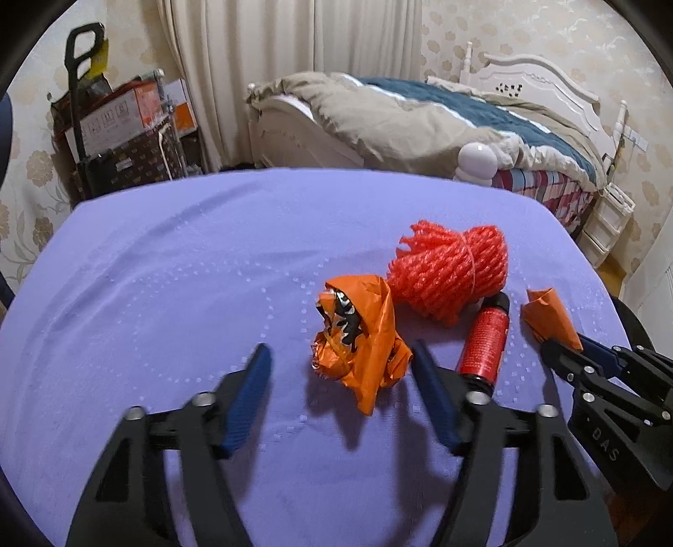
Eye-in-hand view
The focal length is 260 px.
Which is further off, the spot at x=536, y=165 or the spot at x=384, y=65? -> The spot at x=384, y=65.
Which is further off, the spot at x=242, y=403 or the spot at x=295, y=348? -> The spot at x=295, y=348.
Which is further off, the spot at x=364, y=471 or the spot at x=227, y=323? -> The spot at x=227, y=323.
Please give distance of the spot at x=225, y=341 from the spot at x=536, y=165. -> 70.0 cm.
